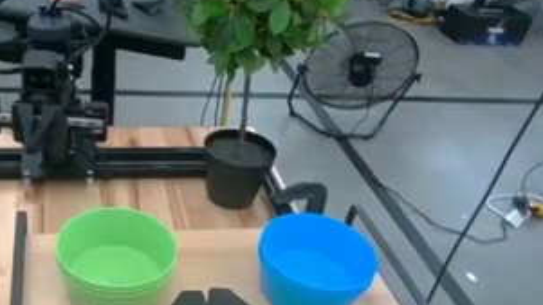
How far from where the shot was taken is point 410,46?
2952mm

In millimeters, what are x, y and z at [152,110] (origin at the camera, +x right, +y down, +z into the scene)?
(-610, -212, 2964)

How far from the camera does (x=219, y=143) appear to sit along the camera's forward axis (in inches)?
38.63

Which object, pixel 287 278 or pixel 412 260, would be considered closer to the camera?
pixel 287 278

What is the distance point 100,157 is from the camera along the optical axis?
100.3 centimetres

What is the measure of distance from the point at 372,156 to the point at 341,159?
0.164 m

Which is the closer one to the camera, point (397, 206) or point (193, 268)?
point (193, 268)

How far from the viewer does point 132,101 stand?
3003mm

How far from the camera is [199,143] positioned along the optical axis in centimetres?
109.6

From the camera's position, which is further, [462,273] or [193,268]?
[462,273]

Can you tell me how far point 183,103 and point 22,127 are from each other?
7.767ft

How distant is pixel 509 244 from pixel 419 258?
1.503 feet

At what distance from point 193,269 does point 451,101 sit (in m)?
3.247

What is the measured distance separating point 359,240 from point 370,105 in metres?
2.477

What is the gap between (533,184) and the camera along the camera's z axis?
3.020 m

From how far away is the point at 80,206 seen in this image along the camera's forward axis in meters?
0.900

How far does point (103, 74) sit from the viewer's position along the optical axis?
1.449 meters

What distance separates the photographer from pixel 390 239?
7.913 feet

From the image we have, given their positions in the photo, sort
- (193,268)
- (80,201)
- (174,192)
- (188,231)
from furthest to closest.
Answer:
(174,192), (80,201), (188,231), (193,268)

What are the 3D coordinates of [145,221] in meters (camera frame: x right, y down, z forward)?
(-0.133, 0.072, 0.604)

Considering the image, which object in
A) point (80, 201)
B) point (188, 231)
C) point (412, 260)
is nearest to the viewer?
point (188, 231)

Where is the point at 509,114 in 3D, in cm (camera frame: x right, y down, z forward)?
(130.0, -19.5, 364.5)

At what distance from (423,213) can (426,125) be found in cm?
84.2
